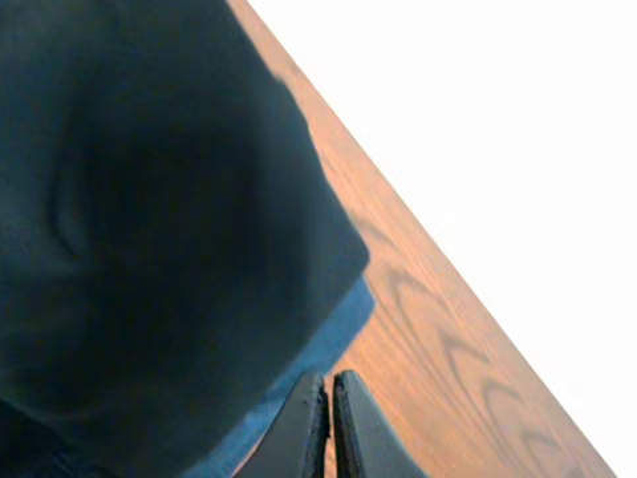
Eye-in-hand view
> Range to pixel (17,444)?
19.4 cm.
> Depth check: is pixel (518,445) in front of pixel (187,347) from the camera's point of view? True or false?
False.
> Looking at this photo, what's the depth of pixel (345,98)?
48.4 cm.
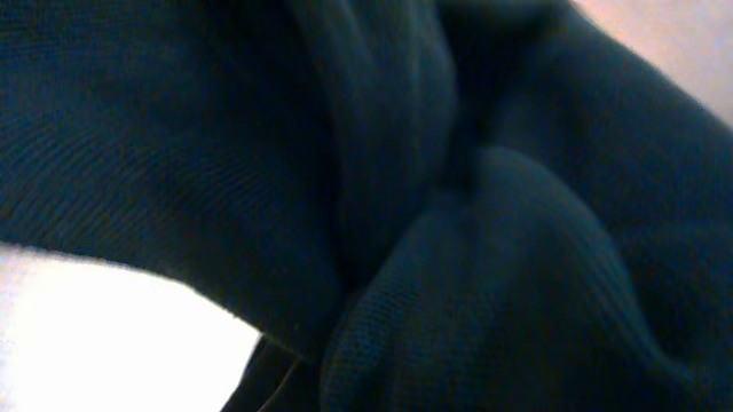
> Range to pixel (34,318)?
16.3 cm.
> Depth check: is pixel (150,387) in front of pixel (384,338) from the camera's point of view? True or false?
False.
> Looking at this photo, what's the depth of pixel (678,54)?
38.2 cm.
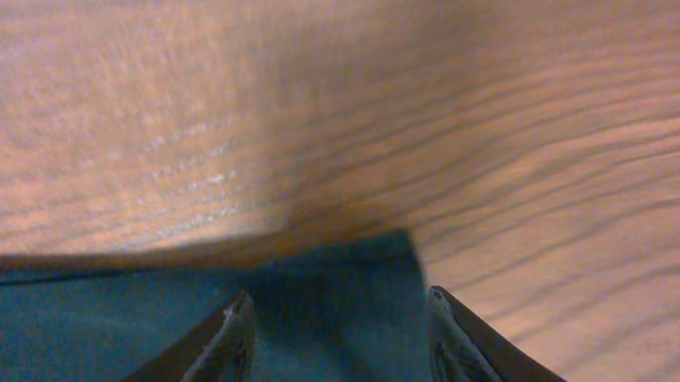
> Range to pixel (100,57)?
11.8 cm.
> Depth check: is pixel (446,335) in front of pixel (573,121) from the camera's point of view? True or false?
True.
> Looking at this photo, what's the depth of pixel (160,192)?
12.0 cm.
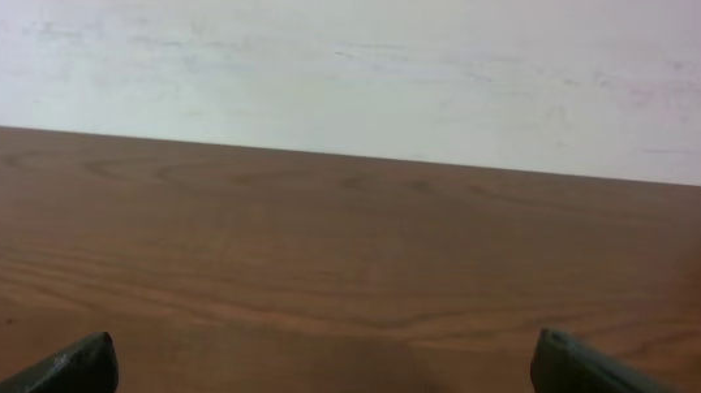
> Range to pixel (386,219)?
47.8 cm.
> Depth check: is pixel (185,94) in front of pixel (327,309) from the camera's point of view? True or false?
False.
> Looking at this photo, what's the depth of pixel (610,70)?
55.7 cm.
